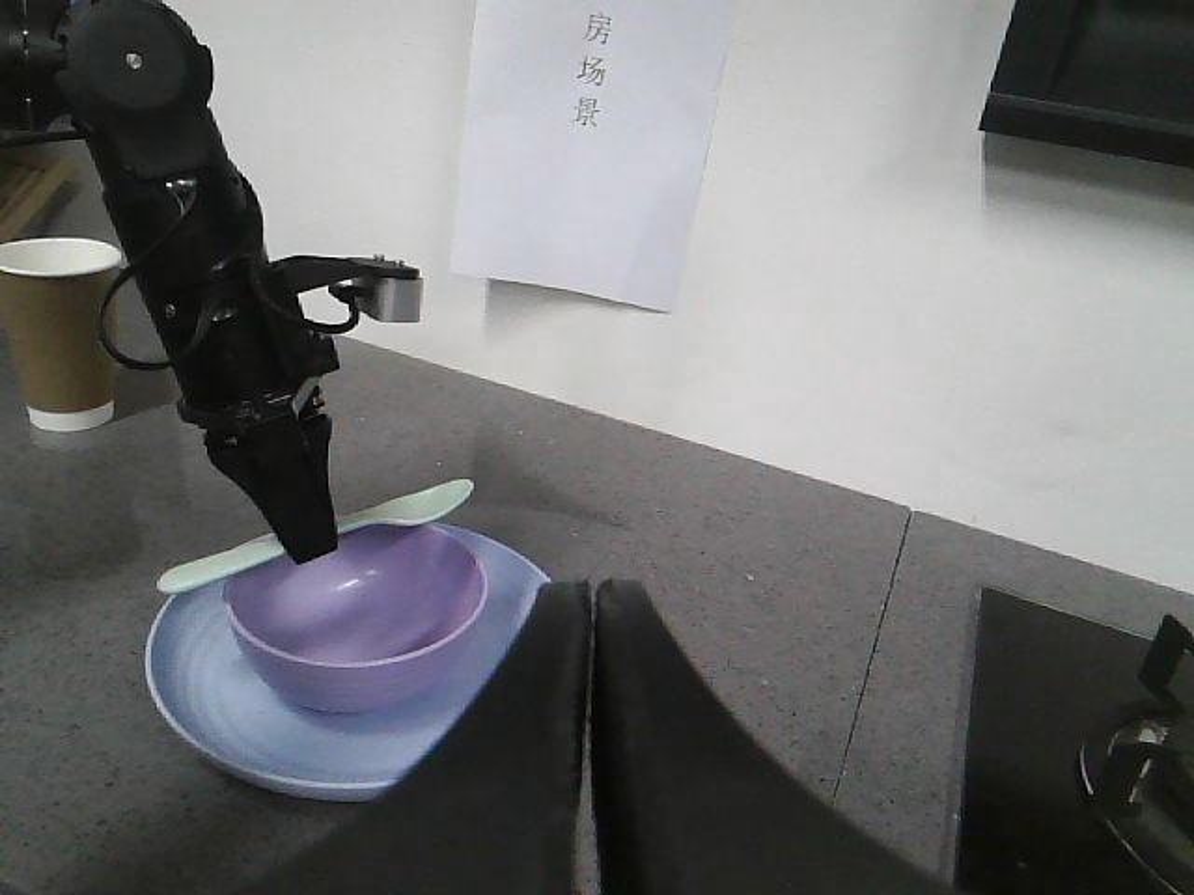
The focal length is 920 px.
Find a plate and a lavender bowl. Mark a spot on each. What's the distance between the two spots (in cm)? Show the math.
Plate: at (291, 750), depth ≈ 45.1 cm
Lavender bowl: at (355, 629), depth ≈ 54.0 cm
Gap across the image ≈ 3.9 cm
Depth gap = 54.0 - 45.1 = 8.9 cm
Distance = sqrt(gap across the image^2 + depth gap^2) = sqrt(3.9^2 + 8.9^2) = 9.7 cm
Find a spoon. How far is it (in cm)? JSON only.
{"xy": [430, 504], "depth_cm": 55.4}
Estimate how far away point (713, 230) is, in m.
0.78
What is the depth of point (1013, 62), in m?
0.61
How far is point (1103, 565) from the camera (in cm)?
74.0
